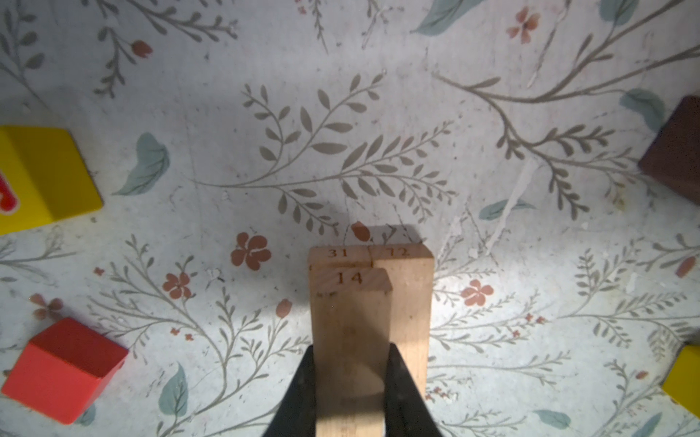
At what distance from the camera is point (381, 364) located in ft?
0.276

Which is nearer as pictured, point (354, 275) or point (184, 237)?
point (354, 275)

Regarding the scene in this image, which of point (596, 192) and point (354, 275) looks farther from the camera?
point (596, 192)

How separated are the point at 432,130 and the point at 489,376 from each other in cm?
12.2

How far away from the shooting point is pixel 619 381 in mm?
135

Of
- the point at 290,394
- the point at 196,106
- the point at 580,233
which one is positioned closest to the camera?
the point at 290,394

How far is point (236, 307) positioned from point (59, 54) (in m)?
0.106

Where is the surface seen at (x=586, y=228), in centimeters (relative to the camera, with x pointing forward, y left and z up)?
(11.1, -10.6, -0.4)

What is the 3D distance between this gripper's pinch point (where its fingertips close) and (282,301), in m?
0.039

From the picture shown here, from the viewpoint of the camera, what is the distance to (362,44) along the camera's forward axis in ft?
0.289

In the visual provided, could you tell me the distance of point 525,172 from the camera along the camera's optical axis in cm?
10.3

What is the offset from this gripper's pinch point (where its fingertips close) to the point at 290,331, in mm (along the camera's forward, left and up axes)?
(23, 28, 1)

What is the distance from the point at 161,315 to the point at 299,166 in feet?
0.296

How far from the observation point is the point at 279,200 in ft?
0.331

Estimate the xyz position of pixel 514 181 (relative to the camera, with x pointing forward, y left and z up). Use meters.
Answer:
(0.104, -0.069, 0.015)

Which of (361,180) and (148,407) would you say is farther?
(148,407)

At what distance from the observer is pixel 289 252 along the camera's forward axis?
107mm

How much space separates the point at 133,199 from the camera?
0.098 meters

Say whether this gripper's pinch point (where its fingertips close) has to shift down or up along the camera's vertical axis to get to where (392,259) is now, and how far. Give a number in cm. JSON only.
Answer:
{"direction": "up", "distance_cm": 3.6}

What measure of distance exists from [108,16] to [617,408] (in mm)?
292

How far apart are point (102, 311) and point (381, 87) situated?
150 mm

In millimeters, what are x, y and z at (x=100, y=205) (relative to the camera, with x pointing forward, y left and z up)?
(96, 98, 5)

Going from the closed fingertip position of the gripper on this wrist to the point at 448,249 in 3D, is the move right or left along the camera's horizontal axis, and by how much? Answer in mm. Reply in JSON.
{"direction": "right", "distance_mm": 45}

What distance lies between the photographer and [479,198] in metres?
0.105

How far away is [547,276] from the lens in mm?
116

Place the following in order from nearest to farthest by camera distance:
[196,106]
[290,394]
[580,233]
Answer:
[290,394], [196,106], [580,233]

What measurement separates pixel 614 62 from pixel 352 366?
0.143 metres
